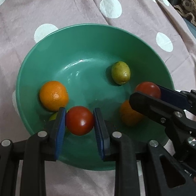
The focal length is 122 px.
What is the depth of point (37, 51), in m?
0.16
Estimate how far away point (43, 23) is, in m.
0.29
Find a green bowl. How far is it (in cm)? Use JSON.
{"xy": [41, 62], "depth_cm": 17.3}
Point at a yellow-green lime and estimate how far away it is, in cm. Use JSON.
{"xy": [120, 72], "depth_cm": 20.1}
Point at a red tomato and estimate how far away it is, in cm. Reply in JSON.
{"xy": [80, 120], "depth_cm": 10.4}
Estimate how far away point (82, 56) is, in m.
0.23
